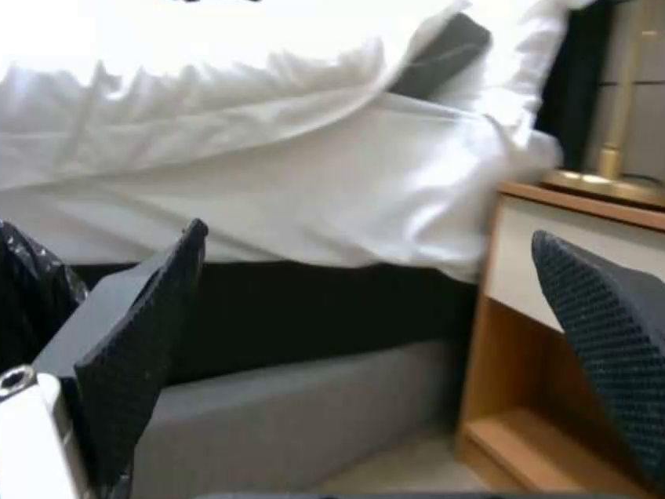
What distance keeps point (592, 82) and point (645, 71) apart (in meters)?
0.092

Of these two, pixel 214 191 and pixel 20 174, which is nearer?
pixel 20 174

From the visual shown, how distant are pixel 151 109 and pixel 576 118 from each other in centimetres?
82.8

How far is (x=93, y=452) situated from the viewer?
7.4 cm

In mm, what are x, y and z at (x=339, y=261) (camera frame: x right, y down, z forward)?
(10, 13, 554)

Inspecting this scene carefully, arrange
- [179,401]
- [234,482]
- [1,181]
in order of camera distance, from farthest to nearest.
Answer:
[234,482]
[179,401]
[1,181]

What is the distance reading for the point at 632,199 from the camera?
54.7 cm

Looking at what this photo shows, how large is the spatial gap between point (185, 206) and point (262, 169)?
95 millimetres

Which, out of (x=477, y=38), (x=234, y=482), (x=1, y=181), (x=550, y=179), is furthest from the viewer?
(x=477, y=38)

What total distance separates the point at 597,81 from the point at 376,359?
0.643 metres

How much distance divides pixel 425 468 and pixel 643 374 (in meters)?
0.698

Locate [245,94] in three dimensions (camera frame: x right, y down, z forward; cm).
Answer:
(-9.5, -12.7, 41.6)

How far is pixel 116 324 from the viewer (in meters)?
0.081

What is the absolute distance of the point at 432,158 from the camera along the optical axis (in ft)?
2.029

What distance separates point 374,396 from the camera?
68.3cm

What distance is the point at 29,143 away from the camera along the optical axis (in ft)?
1.106

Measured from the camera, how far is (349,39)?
48.8cm

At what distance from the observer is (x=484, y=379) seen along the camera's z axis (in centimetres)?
73.9

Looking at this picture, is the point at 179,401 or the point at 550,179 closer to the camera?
the point at 179,401

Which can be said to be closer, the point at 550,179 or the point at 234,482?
the point at 234,482

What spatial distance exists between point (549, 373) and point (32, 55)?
0.982 meters

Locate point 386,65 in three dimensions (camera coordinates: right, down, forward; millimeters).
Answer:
(75, -194, 530)

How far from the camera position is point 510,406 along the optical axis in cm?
80.3
